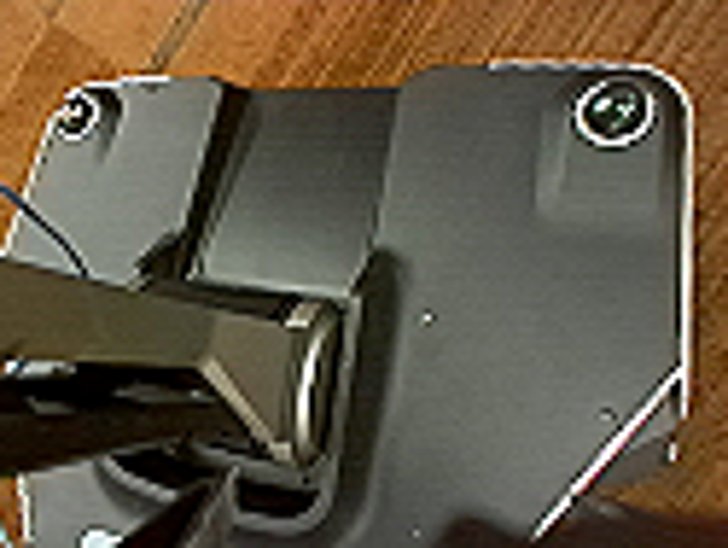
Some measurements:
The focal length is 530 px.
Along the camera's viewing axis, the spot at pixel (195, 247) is 518 millimeters out.
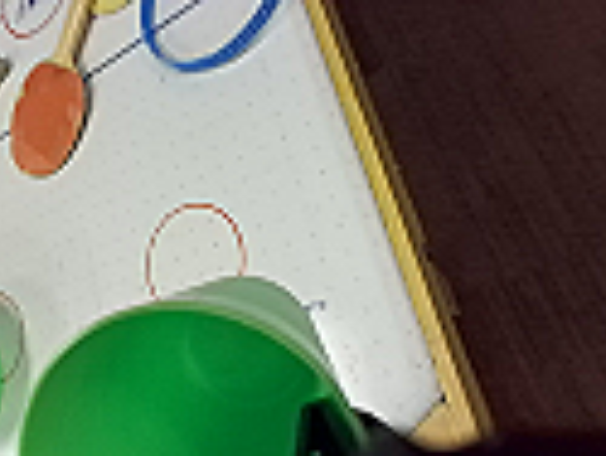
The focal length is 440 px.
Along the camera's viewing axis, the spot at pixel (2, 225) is 590 millimeters out.
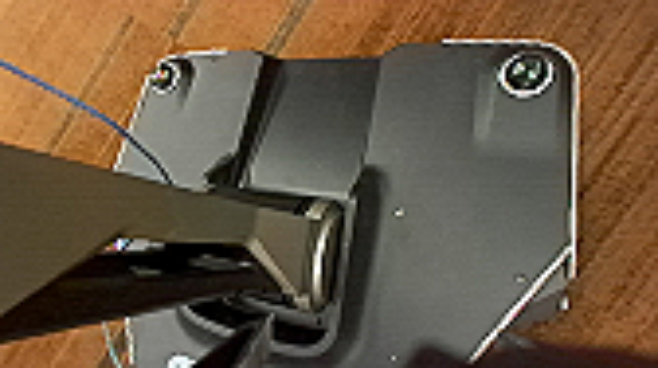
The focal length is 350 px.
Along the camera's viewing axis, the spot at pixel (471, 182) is 406 millimeters out.
